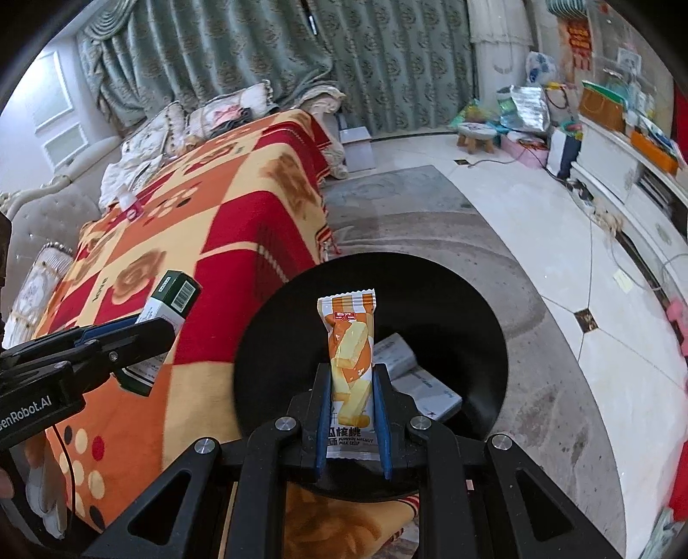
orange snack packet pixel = (349, 344)
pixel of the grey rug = (409, 202)
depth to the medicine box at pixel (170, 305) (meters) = 0.118
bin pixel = (430, 293)
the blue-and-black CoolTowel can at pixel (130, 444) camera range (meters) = Not in frame.
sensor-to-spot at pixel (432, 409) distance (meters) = 0.238
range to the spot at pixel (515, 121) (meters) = 1.130
